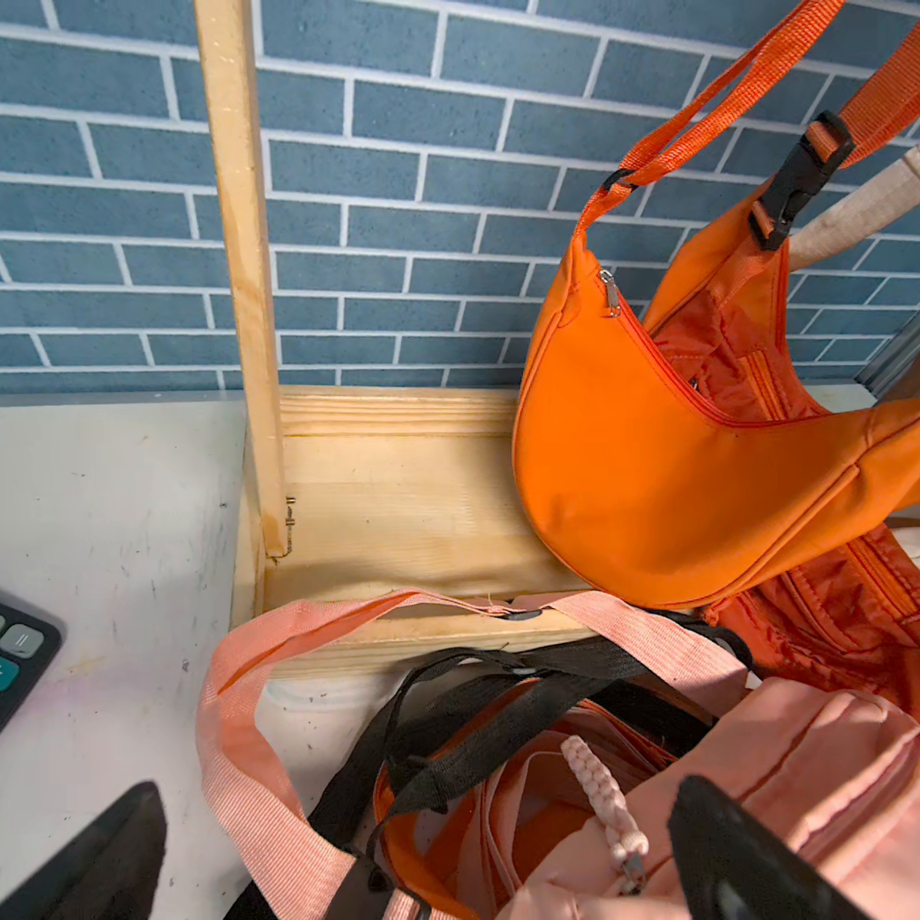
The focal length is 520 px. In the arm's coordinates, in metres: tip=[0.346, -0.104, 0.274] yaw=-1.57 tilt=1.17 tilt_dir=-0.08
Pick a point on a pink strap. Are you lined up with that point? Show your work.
Pink strap: pixel (299, 867)
Where the gripper would land, going straight down: (338, 900)
Offset right in the image ≈ -0.022 m
Offset up in the image ≈ 0.004 m
Image right, in the arm's axes = (cos(yaw), sin(yaw)) = (cos(-1.57), sin(-1.57)) = (0.001, -1.000)
Image up, in the arm's axes = (-sin(yaw), cos(yaw)) = (1.000, 0.001)
Move = offset right × image right + offset up × image up = -0.022 × (0.001, -1.000) + 0.004 × (1.000, 0.001) = (0.004, 0.022) m
New position = tip + move = (0.346, -0.104) + (0.004, 0.022) = (0.350, -0.082) m
Length of the move = √(0.004² + 0.022²) = 0.022 m
Lined up (within 0.02 m)? 0.022 ≥ 0.02, so no
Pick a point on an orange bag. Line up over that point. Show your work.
Orange bag: pixel (744, 503)
Where the gripper would land, going straight down: (338, 900)
Offset right in the image ≈ 0.223 m
Offset up in the image ≈ 0.176 m
Image right, in the arm's axes = (cos(yaw), sin(yaw)) = (cos(-1.57), sin(-1.57)) = (0.001, -1.000)
Image up, in the arm's axes = (-sin(yaw), cos(yaw)) = (1.000, 0.001)
Move = offset right × image right + offset up × image up = 0.223 × (0.001, -1.000) + 0.176 × (1.000, 0.001) = (0.176, -0.223) m
New position = tip + move = (0.346, -0.104) + (0.176, -0.223) = (0.522, -0.327) m
Length of the move = √(0.176² + (-0.223)²) = 0.284 m
Lined up already (within 0.02 m)? 0.284 ≥ 0.02, so no
